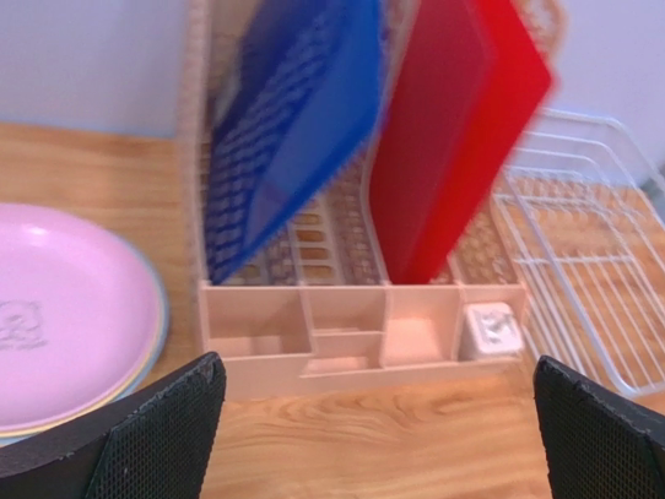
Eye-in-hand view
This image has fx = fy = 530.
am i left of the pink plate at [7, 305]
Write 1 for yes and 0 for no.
0
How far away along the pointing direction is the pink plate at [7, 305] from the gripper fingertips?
roughly 0.17 metres
